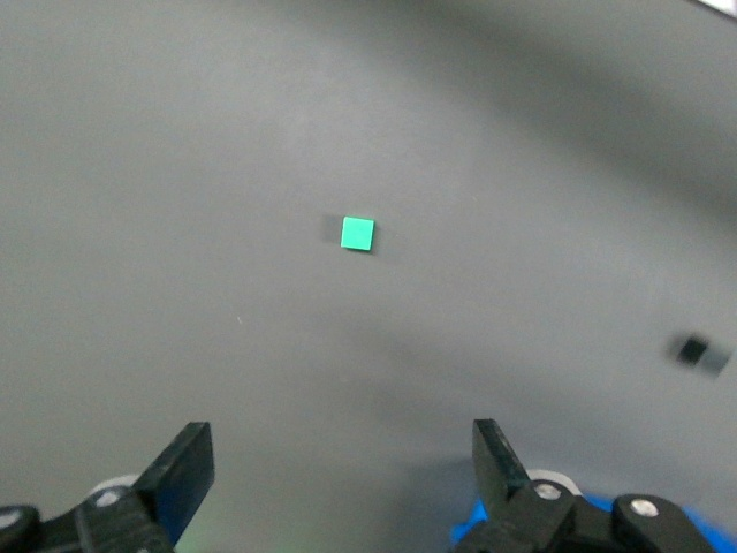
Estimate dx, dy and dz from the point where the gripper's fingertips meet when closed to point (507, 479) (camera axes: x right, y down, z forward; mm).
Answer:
(45, -11, -50)

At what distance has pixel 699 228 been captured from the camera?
0.560 m

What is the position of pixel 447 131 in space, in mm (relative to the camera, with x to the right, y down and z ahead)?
(91, -181, 540)

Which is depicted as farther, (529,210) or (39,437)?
(39,437)

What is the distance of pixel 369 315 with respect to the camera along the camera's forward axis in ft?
1.922

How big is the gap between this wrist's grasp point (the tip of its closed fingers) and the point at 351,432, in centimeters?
47.8

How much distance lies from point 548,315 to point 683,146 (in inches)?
10.24

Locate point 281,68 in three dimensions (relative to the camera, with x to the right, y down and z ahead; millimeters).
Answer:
(-108, -253, 527)

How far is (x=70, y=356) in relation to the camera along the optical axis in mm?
600

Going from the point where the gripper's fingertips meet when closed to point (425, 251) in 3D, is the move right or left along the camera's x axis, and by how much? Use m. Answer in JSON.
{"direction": "right", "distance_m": 0.078}

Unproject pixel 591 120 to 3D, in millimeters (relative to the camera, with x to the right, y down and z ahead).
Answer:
(265, -195, 535)

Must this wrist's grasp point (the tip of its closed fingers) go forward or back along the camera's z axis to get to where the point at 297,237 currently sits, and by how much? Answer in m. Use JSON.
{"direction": "forward", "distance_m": 0.403}

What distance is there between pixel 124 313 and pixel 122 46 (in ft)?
1.079

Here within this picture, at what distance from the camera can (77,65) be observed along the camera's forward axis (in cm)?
52.8

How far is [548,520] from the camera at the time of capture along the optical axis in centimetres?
9.6

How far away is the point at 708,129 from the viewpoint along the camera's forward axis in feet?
1.760

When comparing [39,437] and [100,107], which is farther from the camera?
[39,437]

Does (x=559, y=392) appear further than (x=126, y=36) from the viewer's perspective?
Yes

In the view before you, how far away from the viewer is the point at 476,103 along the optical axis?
1.749ft

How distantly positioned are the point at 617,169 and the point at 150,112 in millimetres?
577

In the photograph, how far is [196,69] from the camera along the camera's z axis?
52.8 cm

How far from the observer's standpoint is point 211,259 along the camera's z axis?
1.879ft

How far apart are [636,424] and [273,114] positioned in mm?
632

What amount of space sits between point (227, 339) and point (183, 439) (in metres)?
0.479

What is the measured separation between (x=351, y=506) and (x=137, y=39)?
668mm
